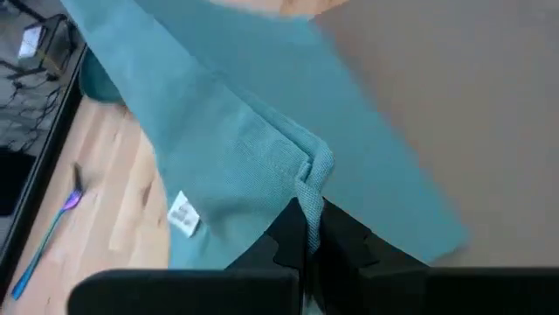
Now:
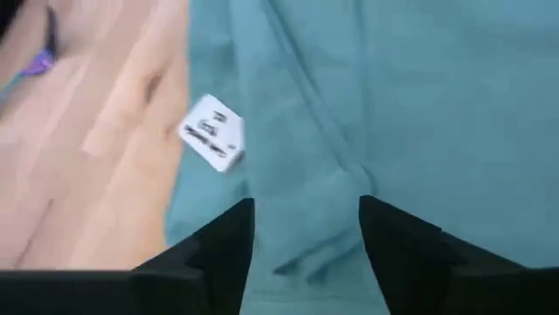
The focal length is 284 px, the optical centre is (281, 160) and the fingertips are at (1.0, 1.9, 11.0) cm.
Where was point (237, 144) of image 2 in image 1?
[197, 216]
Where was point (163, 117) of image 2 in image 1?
[155, 212]
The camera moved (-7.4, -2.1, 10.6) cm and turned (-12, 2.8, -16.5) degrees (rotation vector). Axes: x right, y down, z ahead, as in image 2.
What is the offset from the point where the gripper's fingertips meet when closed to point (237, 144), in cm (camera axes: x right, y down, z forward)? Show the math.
In image 1: (197, 216)
Lens distortion: small
Corrected for the turn = (197, 216) rotated by (12, -2.8, 16.5) degrees = (179, 129)
Disparity in x = 179 - 237 = -58 px
Pixels from centre = 179 - 281 = -102 px
Depth = (focal length * move right - pixels from centre * move ahead) / disparity = (284 * (-7.4) - (-102) * 10.6) / (-58) = (-2101.6 - (-1081.2)) / (-58) = -1020.4 / (-58) = 17.6 cm
Right of the camera = (x - centre x) * depth / focal length = (237 - 281) * 17.6 / 284 = -2.7 cm
Down from the camera = (y - centre y) * depth / focal length = (144 - 160) * 17.6 / 284 = -1.0 cm
Offset = (right, down, depth) - fingertips = (-2.7, -1.0, 17.6) - (1.0, 1.9, 11.0) = (-3.7, -2.9, 6.6) cm
If I closed now, would that point be between the fingertips? no
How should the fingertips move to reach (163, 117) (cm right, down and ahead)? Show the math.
In image 1: (155, 212)
Lens distortion: small
Corrected for the turn = (155, 212) rotated by (12, -2.8, 16.5) degrees = (137, 113)
Disparity in x = 137 - 163 = -26 px
Pixels from centre = 137 - 281 = -144 px
Depth = (focal length * move right - pixels from centre * move ahead) / disparity = (284 * (-7.4) - (-144) * 10.6) / (-26) = (-2101.6 - (-1526.4)) / (-26) = -575.2 / (-26) = 22.1 cm
Right of the camera = (x - centre x) * depth / focal length = (163 - 281) * 22.1 / 284 = -9.2 cm
Down from the camera = (y - centre y) * depth / focal length = (117 - 160) * 22.1 / 284 = -3.3 cm
Offset = (right, down, depth) - fingertips = (-9.2, -3.3, 22.1) - (1.0, 1.9, 11.0) = (-10.2, -5.2, 11.1) cm
If I closed now, would that point be between the fingertips? no
